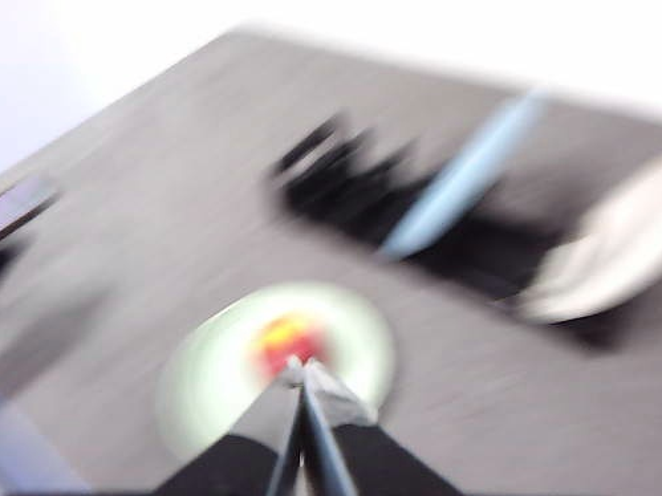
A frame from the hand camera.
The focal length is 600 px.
Which is closer to where the photo was taken from, the spot at (386,133) or the plate near (214,373)?
The plate near (214,373).
Checking: how far is the spot at (577,182) from the plate near (214,373)?
470 millimeters.
which one is more distant the spot at (171,295) or the spot at (32,480)
The spot at (171,295).
Taking 390 millimeters as the threshold, is the spot at (496,101) beyond it from the camera?
Yes.
Depth check: which is nearer the camera, the spot at (577,182) or the spot at (293,32)?
The spot at (577,182).
